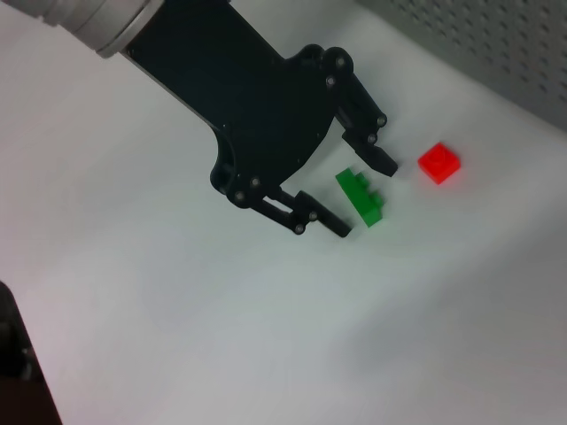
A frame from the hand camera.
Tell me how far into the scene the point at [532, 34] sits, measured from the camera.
Roughly 22.5 centimeters.
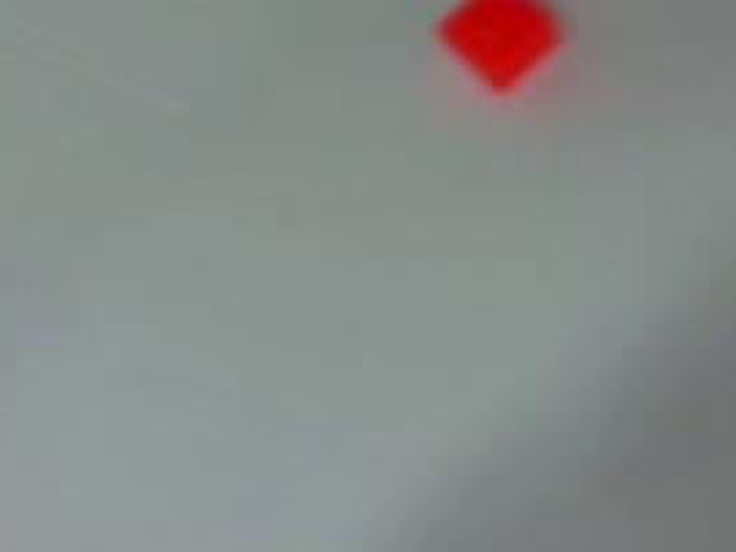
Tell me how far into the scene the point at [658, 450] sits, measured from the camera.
Roughly 27.9 centimeters.
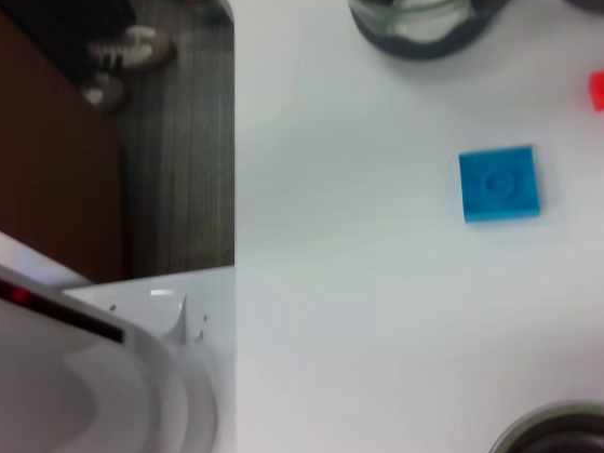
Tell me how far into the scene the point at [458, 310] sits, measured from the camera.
Roughly 28.6 centimeters.
